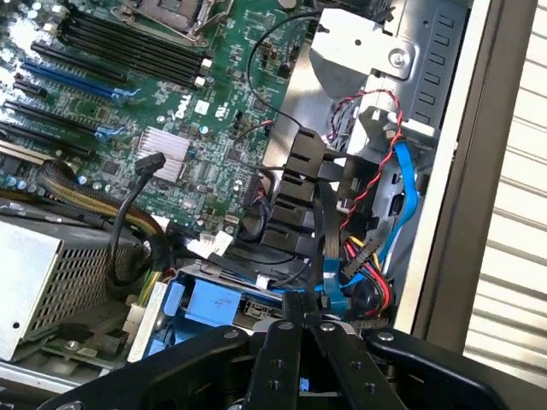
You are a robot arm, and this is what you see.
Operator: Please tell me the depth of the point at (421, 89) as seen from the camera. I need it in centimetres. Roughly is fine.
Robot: About 28 cm.
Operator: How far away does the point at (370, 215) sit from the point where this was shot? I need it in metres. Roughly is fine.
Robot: About 0.26 m.
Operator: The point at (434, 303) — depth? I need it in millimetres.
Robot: About 186 mm.
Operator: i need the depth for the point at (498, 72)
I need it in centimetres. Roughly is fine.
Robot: About 21 cm.
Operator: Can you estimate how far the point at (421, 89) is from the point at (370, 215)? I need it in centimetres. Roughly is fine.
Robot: About 12 cm.
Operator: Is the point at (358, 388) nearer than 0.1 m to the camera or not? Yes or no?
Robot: Yes.
